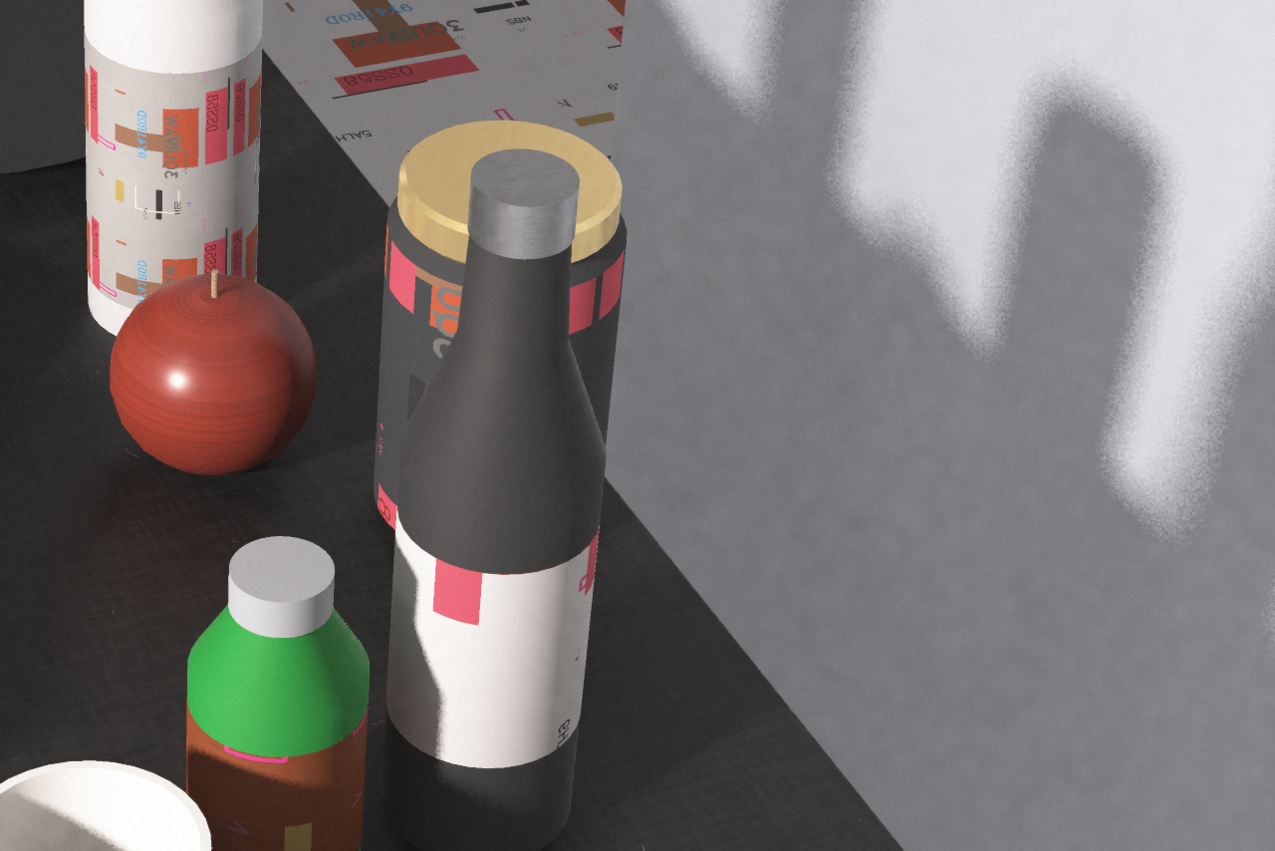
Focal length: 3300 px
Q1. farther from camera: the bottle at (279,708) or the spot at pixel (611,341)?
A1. the spot at pixel (611,341)

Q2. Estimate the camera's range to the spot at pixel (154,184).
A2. about 46.5 in

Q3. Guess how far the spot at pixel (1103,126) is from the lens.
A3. about 55.4 in

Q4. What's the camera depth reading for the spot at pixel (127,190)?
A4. about 46.7 in

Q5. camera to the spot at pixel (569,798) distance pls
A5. about 40.6 in

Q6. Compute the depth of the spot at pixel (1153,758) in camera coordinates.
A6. about 58.2 in

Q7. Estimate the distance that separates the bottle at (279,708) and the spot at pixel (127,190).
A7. about 12.2 in

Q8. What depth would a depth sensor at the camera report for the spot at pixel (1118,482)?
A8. about 57.3 in

